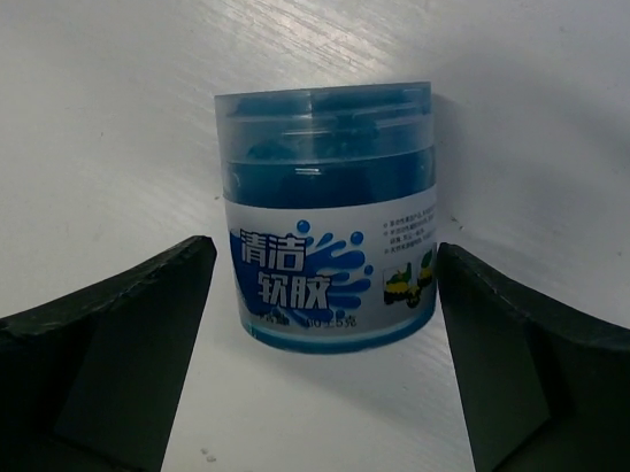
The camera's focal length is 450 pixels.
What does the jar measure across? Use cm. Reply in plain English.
5.9cm or so.
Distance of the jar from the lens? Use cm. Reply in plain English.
11.1cm.
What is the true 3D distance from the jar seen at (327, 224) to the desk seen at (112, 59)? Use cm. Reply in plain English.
It's about 12.1cm.
